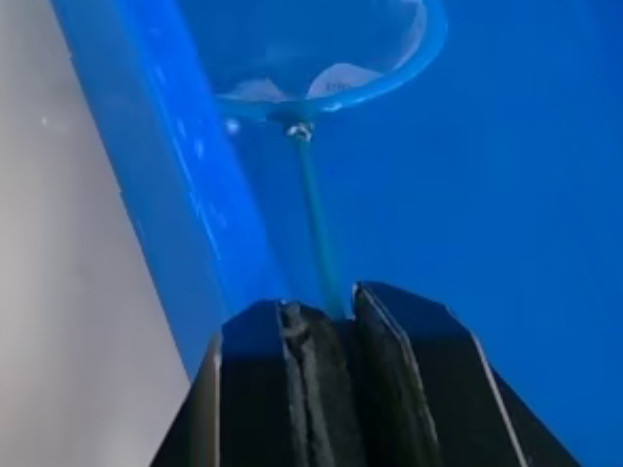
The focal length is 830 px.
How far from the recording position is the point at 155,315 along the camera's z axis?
0.592 ft

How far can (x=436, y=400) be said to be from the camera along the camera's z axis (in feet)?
0.217

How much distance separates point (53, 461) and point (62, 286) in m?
0.037

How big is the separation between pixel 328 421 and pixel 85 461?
0.365 ft

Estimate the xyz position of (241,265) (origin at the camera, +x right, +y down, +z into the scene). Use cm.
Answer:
(-0.9, 0.4, 10.7)

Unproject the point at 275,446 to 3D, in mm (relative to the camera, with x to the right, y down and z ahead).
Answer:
(-3, 16, 62)

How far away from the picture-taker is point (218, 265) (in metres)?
0.107

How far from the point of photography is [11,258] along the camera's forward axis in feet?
0.571

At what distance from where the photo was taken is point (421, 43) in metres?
0.199

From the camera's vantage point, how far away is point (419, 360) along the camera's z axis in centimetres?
7.0

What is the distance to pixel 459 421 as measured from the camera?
6.4 cm

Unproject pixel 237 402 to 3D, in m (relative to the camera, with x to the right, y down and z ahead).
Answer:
(-0.006, 0.014, 0.066)

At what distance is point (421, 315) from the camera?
77 mm

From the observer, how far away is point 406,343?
2.81 inches
